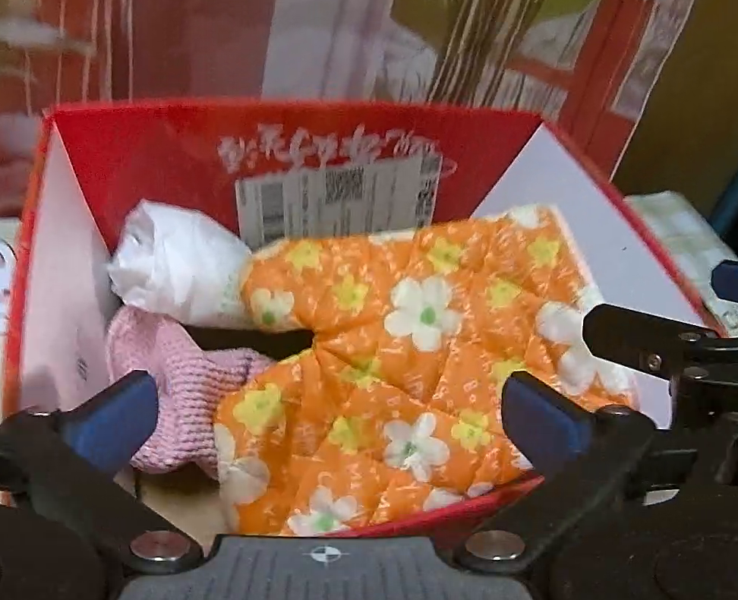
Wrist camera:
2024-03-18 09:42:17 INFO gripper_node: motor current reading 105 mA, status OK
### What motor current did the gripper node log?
The gripper node logged a motor current of 105 mA.

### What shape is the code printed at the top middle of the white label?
Roughly square

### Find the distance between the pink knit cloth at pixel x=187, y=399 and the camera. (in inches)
9.2 inches

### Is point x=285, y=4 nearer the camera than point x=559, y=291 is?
no

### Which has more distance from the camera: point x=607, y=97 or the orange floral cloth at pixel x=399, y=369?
point x=607, y=97

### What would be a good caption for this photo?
A robot gripper reaches toward an open box holding soft fabric items.

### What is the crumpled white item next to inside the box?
It is next to the quilted floral item, just above the pink knitted one.

